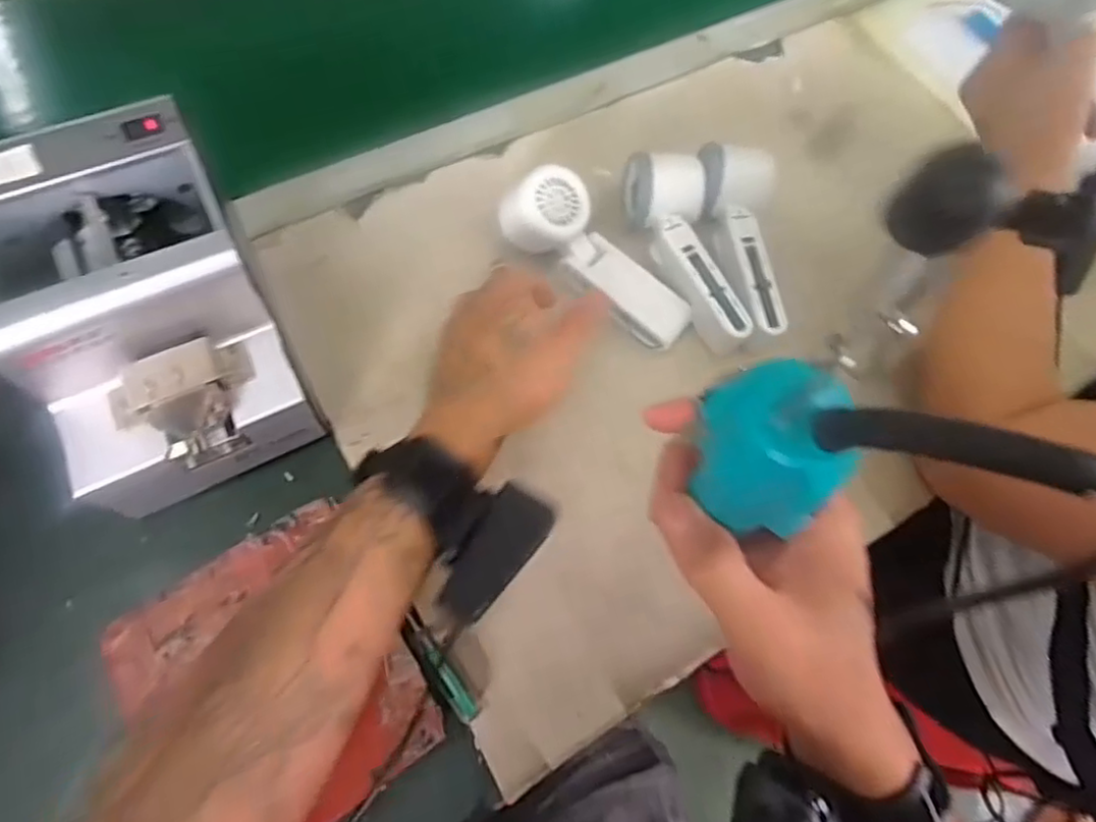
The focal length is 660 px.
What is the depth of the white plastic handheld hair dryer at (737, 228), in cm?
50.4
